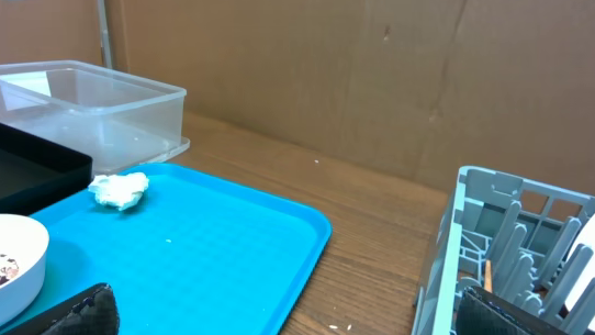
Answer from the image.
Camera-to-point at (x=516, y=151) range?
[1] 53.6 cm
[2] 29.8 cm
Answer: 1
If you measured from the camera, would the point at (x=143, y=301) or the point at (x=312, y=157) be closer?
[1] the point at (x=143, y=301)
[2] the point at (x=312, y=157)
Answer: 1
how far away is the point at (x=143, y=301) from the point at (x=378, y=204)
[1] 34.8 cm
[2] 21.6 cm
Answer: 1
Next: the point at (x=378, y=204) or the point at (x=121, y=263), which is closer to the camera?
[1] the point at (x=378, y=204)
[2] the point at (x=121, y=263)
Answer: 2
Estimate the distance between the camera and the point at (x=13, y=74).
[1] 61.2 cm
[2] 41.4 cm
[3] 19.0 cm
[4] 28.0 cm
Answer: 1
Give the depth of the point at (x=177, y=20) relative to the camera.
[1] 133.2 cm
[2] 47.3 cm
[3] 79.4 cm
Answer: 3
